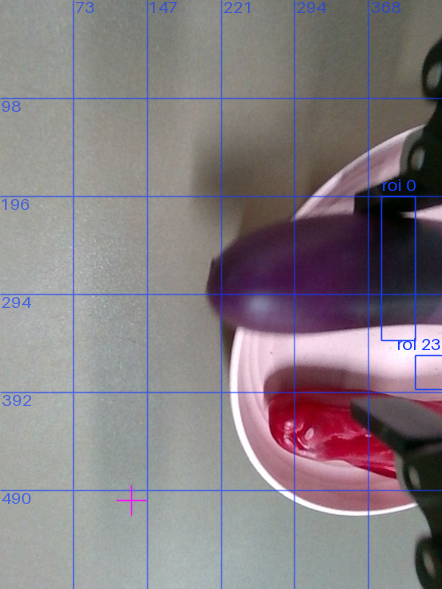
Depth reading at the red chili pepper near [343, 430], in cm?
roughly 18.5 cm
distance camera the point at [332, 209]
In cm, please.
roughly 16.6 cm
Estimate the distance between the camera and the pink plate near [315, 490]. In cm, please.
roughly 21.1 cm
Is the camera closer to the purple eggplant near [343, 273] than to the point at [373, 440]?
yes
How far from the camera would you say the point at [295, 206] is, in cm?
roughly 17.4 cm
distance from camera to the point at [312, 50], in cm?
roughly 15.2 cm
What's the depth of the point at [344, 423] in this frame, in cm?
roughly 18.5 cm
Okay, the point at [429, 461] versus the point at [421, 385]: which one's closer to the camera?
the point at [429, 461]
